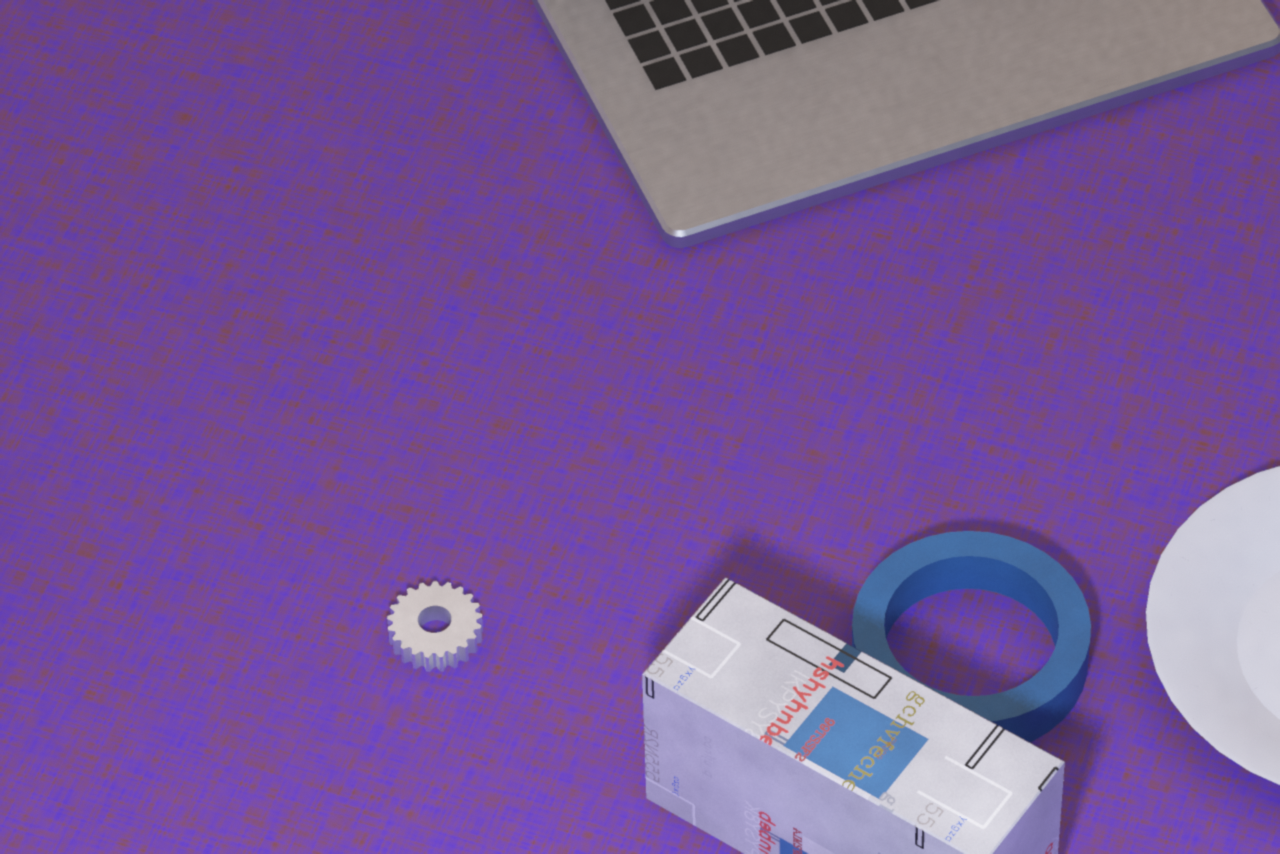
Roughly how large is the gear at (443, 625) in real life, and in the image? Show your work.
Physical size ≈ 4.1 cm
Opposite edges: (388, 630), (481, 622)
Size in pixels = √((481 - 388)² + (630 - 622)²) = 93 px
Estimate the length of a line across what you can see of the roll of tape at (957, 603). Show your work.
Physical size ≈ 10.5 cm
Opposite edges: (881, 562), (1086, 674)
Size in pixels = √((1086 - 881)² + (674 - 562)²) = 234 px
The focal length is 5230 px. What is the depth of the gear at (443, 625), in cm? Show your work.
Depth = focal length · physical size / size in pixels = 5230 · 4.1 / 93 = 230.6 cm
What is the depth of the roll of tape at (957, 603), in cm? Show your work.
Depth = focal length · physical size / size in pixels = 5230 · 10.5 / 234 = 234.7 cm
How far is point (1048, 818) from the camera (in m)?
2.165
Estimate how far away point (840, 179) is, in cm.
245.5
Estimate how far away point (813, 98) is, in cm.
248.8
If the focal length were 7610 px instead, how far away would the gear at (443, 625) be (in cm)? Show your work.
Depth = focal length · physical size / size in pixels = 7610 · 4.1 / 93 = 335.5 cm
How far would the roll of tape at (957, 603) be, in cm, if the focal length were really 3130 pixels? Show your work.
Depth = focal length · physical size / size in pixels = 3130 · 10.5 / 234 = 140.4 cm
